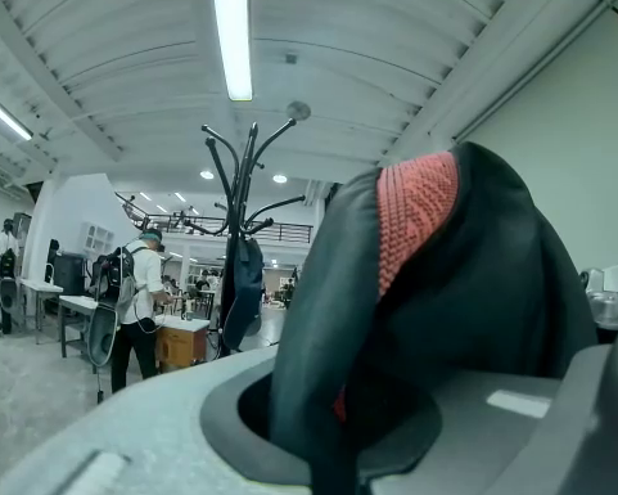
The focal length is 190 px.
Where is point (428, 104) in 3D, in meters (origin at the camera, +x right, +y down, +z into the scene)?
(1.110, -1.342, 1.398)

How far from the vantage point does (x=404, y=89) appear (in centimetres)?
133.0

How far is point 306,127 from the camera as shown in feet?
6.34

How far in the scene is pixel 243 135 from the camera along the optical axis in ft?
6.72

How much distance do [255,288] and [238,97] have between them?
1.50 m

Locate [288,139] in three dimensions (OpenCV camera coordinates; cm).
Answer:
(-24.8, -128.4, 213.0)

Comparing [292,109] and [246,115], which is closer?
[292,109]

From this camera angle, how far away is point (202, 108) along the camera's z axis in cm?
159.8

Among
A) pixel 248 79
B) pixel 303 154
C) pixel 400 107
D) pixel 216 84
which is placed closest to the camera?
pixel 248 79

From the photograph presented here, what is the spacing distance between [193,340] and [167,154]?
2365mm

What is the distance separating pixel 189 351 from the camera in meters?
1.51

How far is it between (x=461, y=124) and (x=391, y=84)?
0.75 metres

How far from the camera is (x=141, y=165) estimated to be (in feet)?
7.18

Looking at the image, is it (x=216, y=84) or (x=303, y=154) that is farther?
(x=303, y=154)

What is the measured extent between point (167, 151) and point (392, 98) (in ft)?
9.12

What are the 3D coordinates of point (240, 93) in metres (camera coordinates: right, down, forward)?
(-0.508, -1.140, 1.174)

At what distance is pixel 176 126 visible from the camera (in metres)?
1.79

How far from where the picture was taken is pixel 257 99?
1.56 m

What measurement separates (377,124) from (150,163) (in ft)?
9.82

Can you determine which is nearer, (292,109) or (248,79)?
(248,79)

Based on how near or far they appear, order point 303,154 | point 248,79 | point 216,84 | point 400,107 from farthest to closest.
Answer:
point 303,154
point 400,107
point 216,84
point 248,79

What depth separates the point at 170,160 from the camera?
2207 millimetres

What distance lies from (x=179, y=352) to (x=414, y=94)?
322.4 cm
